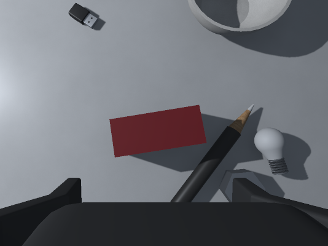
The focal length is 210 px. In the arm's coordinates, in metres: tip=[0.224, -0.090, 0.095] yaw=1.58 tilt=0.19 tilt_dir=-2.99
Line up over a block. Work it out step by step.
Block: at (157, 131)
Going straight down, the gripper lands at: (153, 164)
Gap right in the image ≈ 0.003 m
Gap up in the image ≈ 0.034 m
Image right, in the arm's axes = (cos(yaw), sin(yaw)) = (cos(1.58), sin(1.58)) = (-0.009, 1.000)
Image up, in the arm's axes = (-sin(yaw), cos(yaw)) = (-1.000, -0.009)
Move = gap right × image right + gap up × image up = 0.003 × (-0.009, 1.000) + 0.034 × (-1.000, -0.009) = (-0.034, 0.003) m
Goal = tip + move = (0.224, -0.090) + (-0.034, 0.003) = (0.190, -0.087) m
Distance to move = √((-0.034)² + 0.003²) = 0.034 m
Already lined up (within 0.02 m)? 0.034 ≥ 0.02, so no
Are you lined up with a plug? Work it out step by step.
Plug: at (83, 15)
Going straight down, the gripper lands at: (153, 164)
Gap right in the image ≈ -0.074 m
Gap up in the image ≈ 0.161 m
Image right, in the arm's axes = (cos(yaw), sin(yaw)) = (cos(1.58), sin(1.58)) = (-0.009, 1.000)
Image up, in the arm's axes = (-sin(yaw), cos(yaw)) = (-1.000, -0.009)
Move = gap right × image right + gap up × image up = -0.074 × (-0.009, 1.000) + 0.161 × (-1.000, -0.009) = (-0.160, -0.075) m
Goal = tip + move = (0.224, -0.090) + (-0.160, -0.075) = (0.064, -0.165) m
Distance to move = √((-0.160)² + (-0.075)²) = 0.177 m
Lined up (within 0.02 m)? 0.177 ≥ 0.02, so no
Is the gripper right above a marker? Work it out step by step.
Marker: at (212, 159)
Going straight down, the gripper lands at: (153, 164)
Gap right in the image ≈ 0.056 m
Gap up in the image ≈ 0.007 m
Image right, in the arm's axes = (cos(yaw), sin(yaw)) = (cos(1.58), sin(1.58)) = (-0.009, 1.000)
Image up, in the arm's axes = (-sin(yaw), cos(yaw)) = (-1.000, -0.009)
Move = gap right × image right + gap up × image up = 0.056 × (-0.009, 1.000) + 0.007 × (-1.000, -0.009) = (-0.008, 0.056) m
Goal = tip + move = (0.224, -0.090) + (-0.008, 0.056) = (0.216, -0.034) m
Distance to move = √((-0.008)² + 0.056²) = 0.057 m
Lined up (within 0.02 m)? 0.057 ≥ 0.02, so no
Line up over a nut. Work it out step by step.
Nut: at (237, 173)
Going straight down, the gripper lands at: (153, 164)
Gap right in the image ≈ 0.078 m
Gap up in the image ≈ -0.005 m
Image right, in the arm's axes = (cos(yaw), sin(yaw)) = (cos(1.58), sin(1.58)) = (-0.009, 1.000)
Image up, in the arm's axes = (-sin(yaw), cos(yaw)) = (-1.000, -0.009)
Move = gap right × image right + gap up × image up = 0.078 × (-0.009, 1.000) + (-0.005) × (-1.000, -0.009) = (0.004, 0.078) m
Goal = tip + move = (0.224, -0.090) + (0.004, 0.078) = (0.228, -0.012) m
Distance to move = √(0.004² + 0.078²) = 0.078 m
Already lined up (within 0.02 m)? 0.078 ≥ 0.02, so no
